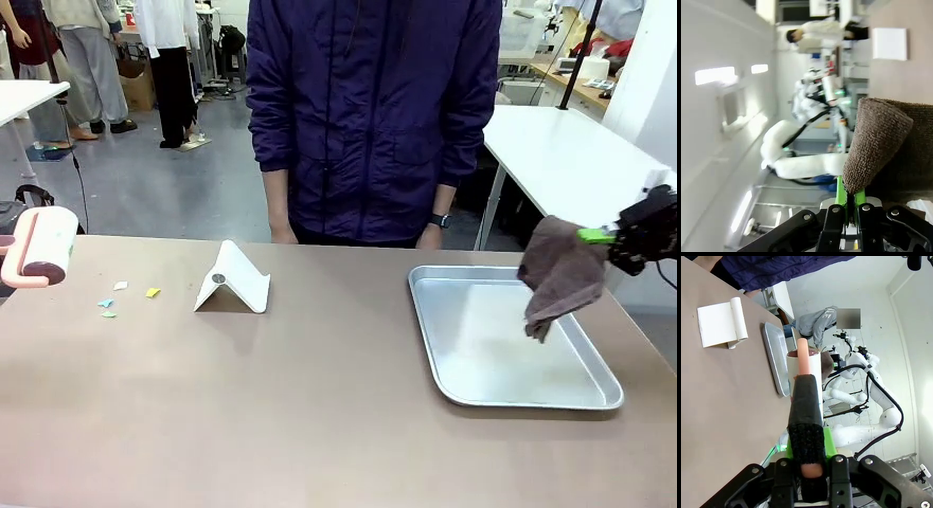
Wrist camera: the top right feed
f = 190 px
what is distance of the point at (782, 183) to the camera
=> 4333 millimetres.
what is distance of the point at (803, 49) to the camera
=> 5954 millimetres.
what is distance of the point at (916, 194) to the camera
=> 126 millimetres.
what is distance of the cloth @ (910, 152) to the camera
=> 116 millimetres.
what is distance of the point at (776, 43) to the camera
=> 5631 millimetres.
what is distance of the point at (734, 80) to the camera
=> 3244 millimetres.
